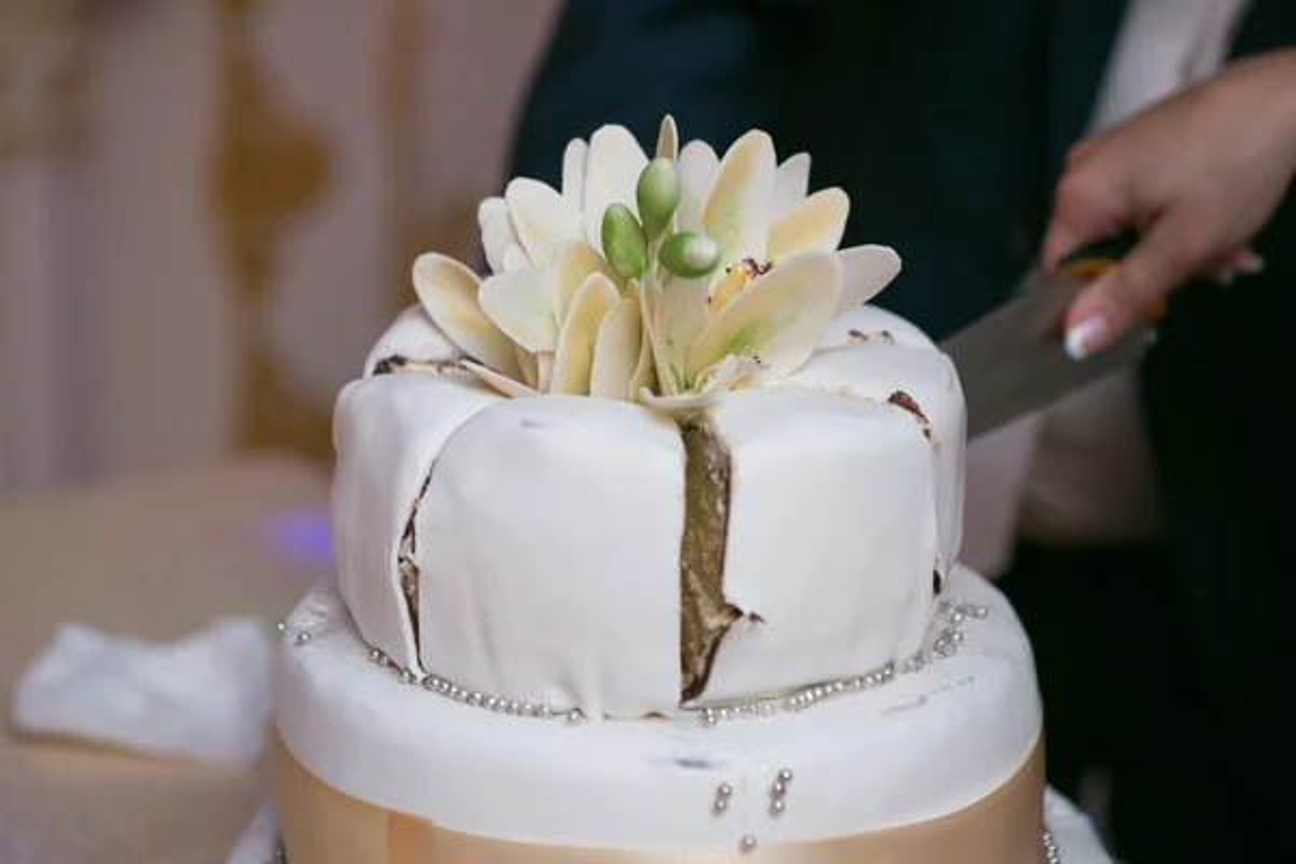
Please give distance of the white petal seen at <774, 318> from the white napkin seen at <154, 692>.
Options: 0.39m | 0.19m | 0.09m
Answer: 0.39m
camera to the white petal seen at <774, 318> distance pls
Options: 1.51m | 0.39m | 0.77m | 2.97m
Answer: 0.77m
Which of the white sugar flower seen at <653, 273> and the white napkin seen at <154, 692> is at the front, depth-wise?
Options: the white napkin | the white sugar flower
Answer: the white sugar flower
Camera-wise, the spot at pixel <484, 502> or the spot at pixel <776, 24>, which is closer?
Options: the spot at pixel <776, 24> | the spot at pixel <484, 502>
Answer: the spot at pixel <484, 502>
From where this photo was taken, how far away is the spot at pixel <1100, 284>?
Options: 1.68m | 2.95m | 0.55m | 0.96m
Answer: 0.96m
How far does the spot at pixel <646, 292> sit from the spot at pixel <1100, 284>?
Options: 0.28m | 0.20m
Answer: 0.28m
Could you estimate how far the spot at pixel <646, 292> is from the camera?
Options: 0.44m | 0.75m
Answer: 0.75m
